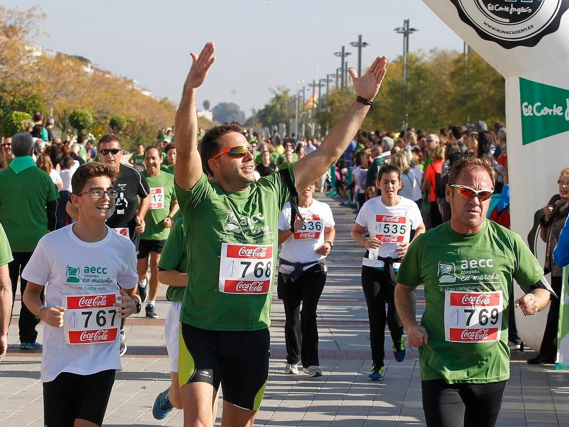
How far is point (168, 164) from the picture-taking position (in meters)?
13.4

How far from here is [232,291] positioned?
179 inches

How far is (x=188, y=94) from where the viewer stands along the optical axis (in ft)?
13.9

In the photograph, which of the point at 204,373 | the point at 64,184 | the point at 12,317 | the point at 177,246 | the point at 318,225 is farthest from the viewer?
the point at 64,184

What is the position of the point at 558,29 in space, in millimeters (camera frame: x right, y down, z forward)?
(2477, -1658, 8849)

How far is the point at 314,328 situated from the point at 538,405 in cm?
205

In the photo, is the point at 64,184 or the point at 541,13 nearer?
the point at 541,13

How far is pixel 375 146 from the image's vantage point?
22.0 m

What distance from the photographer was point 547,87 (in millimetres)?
8966

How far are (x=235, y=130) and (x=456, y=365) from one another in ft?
5.01

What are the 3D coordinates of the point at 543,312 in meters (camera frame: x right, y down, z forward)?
(2.35, 0.90, 8.90)

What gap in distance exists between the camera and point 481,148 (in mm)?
13007

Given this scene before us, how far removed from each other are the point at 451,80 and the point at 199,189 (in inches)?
1674

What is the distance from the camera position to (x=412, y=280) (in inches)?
185

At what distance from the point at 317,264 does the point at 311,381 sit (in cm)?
100

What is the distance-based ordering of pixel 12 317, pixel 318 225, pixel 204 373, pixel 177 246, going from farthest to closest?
pixel 12 317 > pixel 318 225 > pixel 177 246 > pixel 204 373

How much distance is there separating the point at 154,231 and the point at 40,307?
615 cm

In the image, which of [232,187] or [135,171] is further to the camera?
[135,171]

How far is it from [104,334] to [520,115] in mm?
5546

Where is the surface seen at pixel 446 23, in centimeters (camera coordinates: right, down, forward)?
(158, -185, 954)

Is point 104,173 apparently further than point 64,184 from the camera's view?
No

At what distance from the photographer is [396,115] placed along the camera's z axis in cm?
5209

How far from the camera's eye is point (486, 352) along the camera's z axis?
4.57 meters
